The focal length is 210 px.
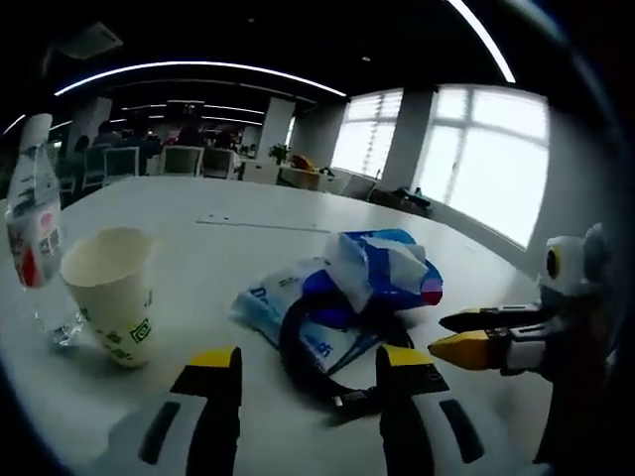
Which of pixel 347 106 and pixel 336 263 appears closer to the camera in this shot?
pixel 336 263

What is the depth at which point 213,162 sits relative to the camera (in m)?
2.42

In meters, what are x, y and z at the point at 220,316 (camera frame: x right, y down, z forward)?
(-0.089, 0.063, 0.177)

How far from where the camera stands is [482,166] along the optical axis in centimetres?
167.7

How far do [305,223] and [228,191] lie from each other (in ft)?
1.11

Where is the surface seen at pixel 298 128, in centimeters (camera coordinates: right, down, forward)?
(-51.7, -376.9, 567.1)

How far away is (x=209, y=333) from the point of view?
0.508 feet

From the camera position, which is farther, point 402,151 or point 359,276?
point 402,151

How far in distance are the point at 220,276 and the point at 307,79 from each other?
4922 mm

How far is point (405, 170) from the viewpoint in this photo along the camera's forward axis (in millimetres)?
2807

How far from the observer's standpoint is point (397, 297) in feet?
0.67

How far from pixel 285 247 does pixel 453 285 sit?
0.38m

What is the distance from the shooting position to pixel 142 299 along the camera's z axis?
9.0 cm

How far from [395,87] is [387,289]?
4.53 meters

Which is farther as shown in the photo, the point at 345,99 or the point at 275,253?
the point at 345,99

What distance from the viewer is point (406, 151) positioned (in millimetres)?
2785

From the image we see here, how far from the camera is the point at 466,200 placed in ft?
6.33

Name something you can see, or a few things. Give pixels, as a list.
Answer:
- flat blue packet [282,307]
